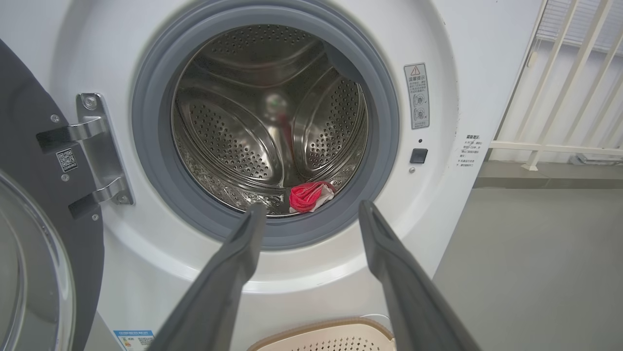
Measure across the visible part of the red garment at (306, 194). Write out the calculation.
Physical span ~ 7.1 cm
Endpoints: (290, 207), (324, 181)
Apparent span = sqrt((324 - 290)**2 + (207 - 181)**2) = 43 px
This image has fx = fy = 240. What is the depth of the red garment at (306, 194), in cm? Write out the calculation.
Depth = focal length * physical span / apparent span = 240 * 7.1 / 43 = 39.6 cm
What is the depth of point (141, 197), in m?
0.294
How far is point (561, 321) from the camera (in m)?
0.567
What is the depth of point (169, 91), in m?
0.256
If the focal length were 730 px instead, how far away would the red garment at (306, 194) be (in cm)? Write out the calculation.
Depth = focal length * physical span / apparent span = 730 * 7.1 / 43 = 120.5 cm
